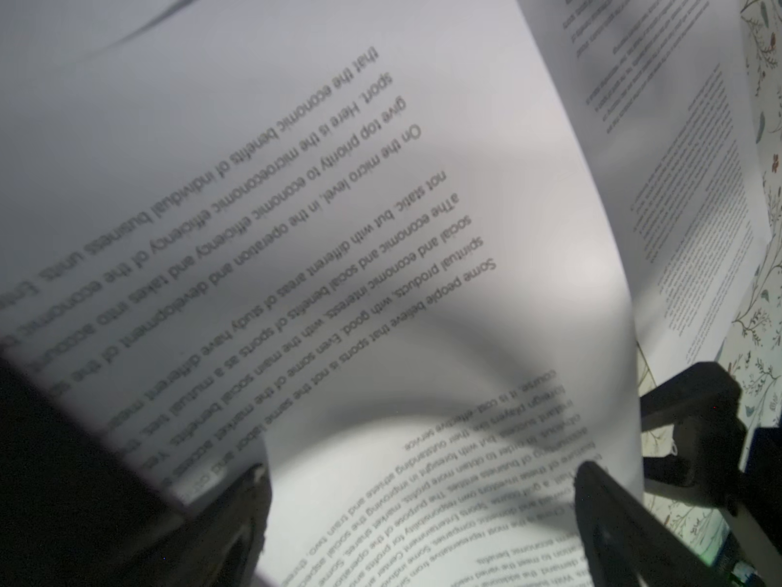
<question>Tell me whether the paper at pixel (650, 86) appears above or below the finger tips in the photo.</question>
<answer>above</answer>
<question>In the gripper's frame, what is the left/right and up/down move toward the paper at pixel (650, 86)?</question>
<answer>right by 13.0 centimetres, up by 10.2 centimetres</answer>
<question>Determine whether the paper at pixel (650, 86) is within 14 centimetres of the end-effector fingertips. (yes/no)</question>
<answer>no</answer>
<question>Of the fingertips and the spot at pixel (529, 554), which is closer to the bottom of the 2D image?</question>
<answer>the spot at pixel (529, 554)</answer>
